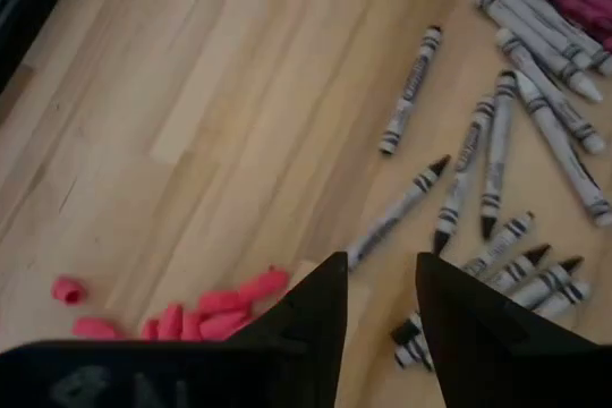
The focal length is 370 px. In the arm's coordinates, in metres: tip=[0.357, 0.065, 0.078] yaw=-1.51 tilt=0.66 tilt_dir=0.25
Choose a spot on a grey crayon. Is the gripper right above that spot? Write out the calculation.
Grey crayon: at (600, 209)
Spot straight below the gripper: (395, 291)
Gap right in the image: about 0.098 m
Gap up in the image: about 0.036 m
Image right, in the arm's axes = (cos(yaw), sin(yaw)) = (cos(-1.51), sin(-1.51)) = (0.061, -0.998)
Image up, in the arm's axes = (-sin(yaw), cos(yaw)) = (0.998, 0.061)
Move = gap right * image right + gap up * image up = 0.098 * (0.061, -0.998) + 0.036 * (0.998, 0.061) = (0.042, -0.096) m
Goal = tip + move = (0.357, 0.065) + (0.042, -0.096) = (0.399, -0.031) m
Distance to move = sqrt(0.042^2 + (-0.096)^2) = 0.105 m
Lined up (within 0.02 m)? 0.105 >= 0.02, so no
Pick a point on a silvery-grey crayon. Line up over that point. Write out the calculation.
Silvery-grey crayon: at (433, 34)
Spot straight below the gripper: (395, 291)
Gap right in the image: about 0.028 m
Gap up in the image: about 0.144 m
Image right, in the arm's axes = (cos(yaw), sin(yaw)) = (cos(-1.51), sin(-1.51)) = (0.061, -0.998)
Image up, in the arm's axes = (-sin(yaw), cos(yaw)) = (0.998, 0.061)
Move = gap right * image right + gap up * image up = 0.028 * (0.061, -0.998) + 0.144 * (0.998, 0.061) = (0.145, -0.019) m
Goal = tip + move = (0.357, 0.065) + (0.145, -0.019) = (0.502, 0.046) m
Distance to move = sqrt(0.145^2 + (-0.019)^2) = 0.146 m
Lined up already (within 0.02 m)? 0.146 >= 0.02, so no
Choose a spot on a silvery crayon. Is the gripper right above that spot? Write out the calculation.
Silvery crayon: at (499, 142)
Spot straight below the gripper: (395, 291)
Gap right in the image: about 0.056 m
Gap up in the image: about 0.074 m
Image right, in the arm's axes = (cos(yaw), sin(yaw)) = (cos(-1.51), sin(-1.51)) = (0.061, -0.998)
Image up, in the arm's axes = (-sin(yaw), cos(yaw)) = (0.998, 0.061)
Move = gap right * image right + gap up * image up = 0.056 * (0.061, -0.998) + 0.074 * (0.998, 0.061) = (0.077, -0.051) m
Goal = tip + move = (0.357, 0.065) + (0.077, -0.051) = (0.434, 0.014) m
Distance to move = sqrt(0.077^2 + (-0.051)^2) = 0.092 m
Lined up (within 0.02 m)? 0.092 >= 0.02, so no
